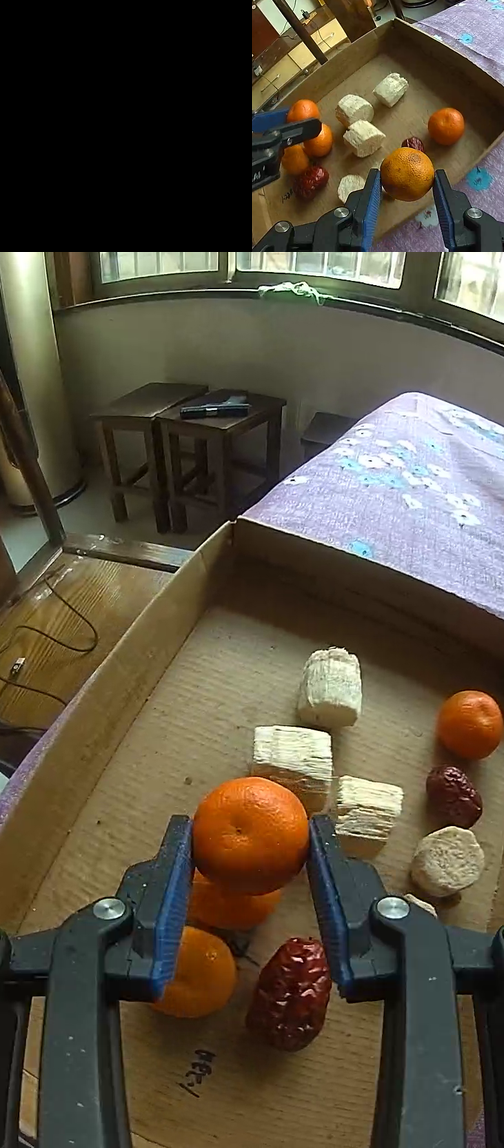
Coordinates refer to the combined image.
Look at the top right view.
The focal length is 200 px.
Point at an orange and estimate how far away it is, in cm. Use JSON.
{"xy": [407, 173], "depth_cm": 10.7}
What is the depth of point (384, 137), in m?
0.189
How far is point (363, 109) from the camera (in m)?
0.195
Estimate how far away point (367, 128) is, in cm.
18.5
